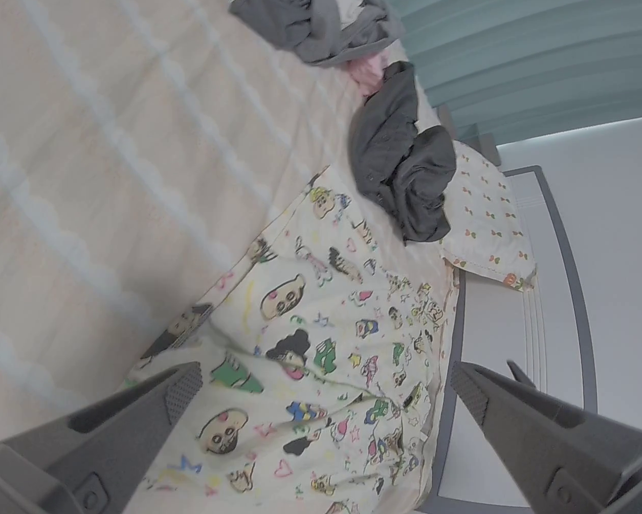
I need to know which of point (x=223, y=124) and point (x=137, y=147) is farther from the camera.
point (x=223, y=124)

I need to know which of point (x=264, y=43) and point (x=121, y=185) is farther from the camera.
point (x=264, y=43)

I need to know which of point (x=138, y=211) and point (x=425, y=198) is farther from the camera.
point (x=425, y=198)

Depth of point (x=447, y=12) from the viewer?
0.863 m

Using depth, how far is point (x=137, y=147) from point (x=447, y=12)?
1.472 m

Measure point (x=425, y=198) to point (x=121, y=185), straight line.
0.445 m

